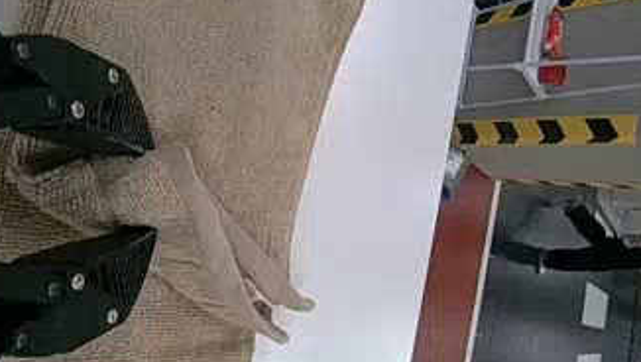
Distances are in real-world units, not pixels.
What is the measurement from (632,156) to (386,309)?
6.608ft

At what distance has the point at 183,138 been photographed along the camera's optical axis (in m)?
0.22

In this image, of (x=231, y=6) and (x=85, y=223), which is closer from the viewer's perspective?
(x=85, y=223)

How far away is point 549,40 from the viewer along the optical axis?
1.79 m

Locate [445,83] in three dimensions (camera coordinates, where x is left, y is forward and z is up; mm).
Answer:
(-130, 455, 102)

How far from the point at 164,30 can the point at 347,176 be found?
0.18 metres

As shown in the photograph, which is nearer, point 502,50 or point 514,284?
point 502,50

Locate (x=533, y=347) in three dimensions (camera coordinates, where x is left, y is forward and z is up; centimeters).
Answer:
(-189.5, 382.5, -148.2)

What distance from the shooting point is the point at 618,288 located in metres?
7.37

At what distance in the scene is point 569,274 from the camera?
4.66 meters

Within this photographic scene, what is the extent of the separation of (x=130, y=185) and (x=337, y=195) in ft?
0.60

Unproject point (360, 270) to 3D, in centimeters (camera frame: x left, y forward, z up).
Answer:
(-3.4, 36.1, -7.6)

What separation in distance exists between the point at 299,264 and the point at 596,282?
692.5 cm

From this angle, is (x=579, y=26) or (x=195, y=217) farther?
(x=579, y=26)

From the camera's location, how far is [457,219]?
8.220ft

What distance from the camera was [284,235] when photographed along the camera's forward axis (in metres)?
0.27

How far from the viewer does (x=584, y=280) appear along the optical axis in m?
5.34

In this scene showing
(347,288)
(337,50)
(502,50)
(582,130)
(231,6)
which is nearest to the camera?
(231,6)

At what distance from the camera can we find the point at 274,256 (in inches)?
10.45

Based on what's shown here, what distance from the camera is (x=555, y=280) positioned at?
4.24 metres

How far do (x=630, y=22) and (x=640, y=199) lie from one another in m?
5.47

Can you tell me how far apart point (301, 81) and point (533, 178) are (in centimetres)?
258.1

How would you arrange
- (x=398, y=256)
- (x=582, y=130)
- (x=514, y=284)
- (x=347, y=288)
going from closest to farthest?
1. (x=347, y=288)
2. (x=398, y=256)
3. (x=582, y=130)
4. (x=514, y=284)
